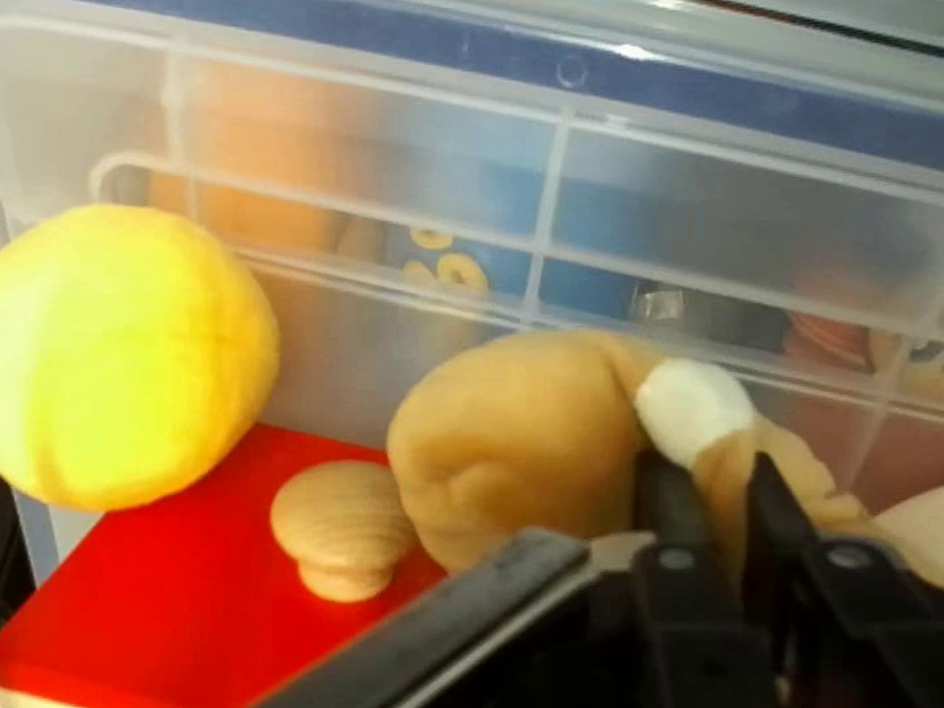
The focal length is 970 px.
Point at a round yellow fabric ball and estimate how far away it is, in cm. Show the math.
Position in the image: (107, 352)
Opposite edges: (1, 248), (216, 464)
Span in pixels = √((216 - 1)² + (464 - 248)²) = 305 px
Actual span ≈ 6.0 cm
Depth = focal length × actual span / span in pixels = 970 × 6.0 / 305 = 19.1 cm
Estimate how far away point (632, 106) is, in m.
0.199
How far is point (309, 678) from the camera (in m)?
0.102
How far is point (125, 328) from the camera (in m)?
0.188
